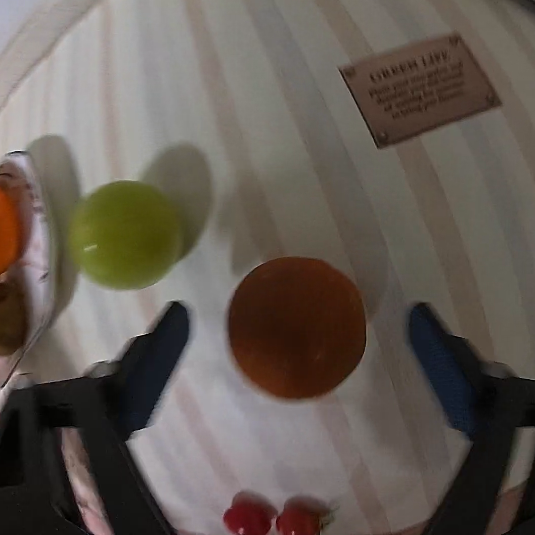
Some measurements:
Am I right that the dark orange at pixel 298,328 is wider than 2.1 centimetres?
Yes
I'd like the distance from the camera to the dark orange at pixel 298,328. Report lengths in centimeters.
9.6 centimetres
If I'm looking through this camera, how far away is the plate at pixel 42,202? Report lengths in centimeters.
15.4 centimetres
